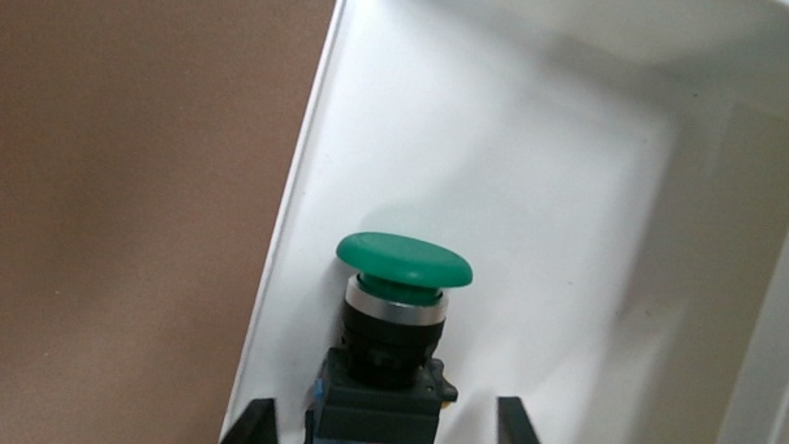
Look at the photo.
**Question:** what's the in-plane offset to the green-capped button from the tool tip's line
I need it in m.
**Answer:** Right 0.007 m; up 0.054 m

